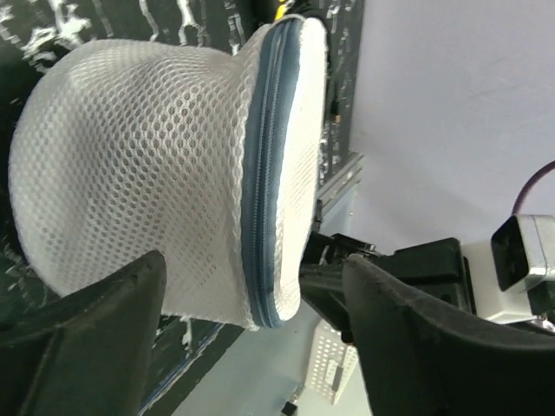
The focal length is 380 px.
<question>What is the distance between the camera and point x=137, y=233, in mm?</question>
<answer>I'd estimate 161 millimetres.</answer>
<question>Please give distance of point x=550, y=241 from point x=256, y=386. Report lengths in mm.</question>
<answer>Around 545 millimetres, point to point.</answer>
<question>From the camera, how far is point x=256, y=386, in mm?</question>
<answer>I'd estimate 644 millimetres.</answer>
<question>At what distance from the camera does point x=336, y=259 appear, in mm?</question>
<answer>The camera is 531 millimetres from point x=336, y=259.</answer>
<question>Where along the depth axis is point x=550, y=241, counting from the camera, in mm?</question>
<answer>Estimated at 229 millimetres.</answer>
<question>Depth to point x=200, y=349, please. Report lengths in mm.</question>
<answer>About 441 millimetres.</answer>
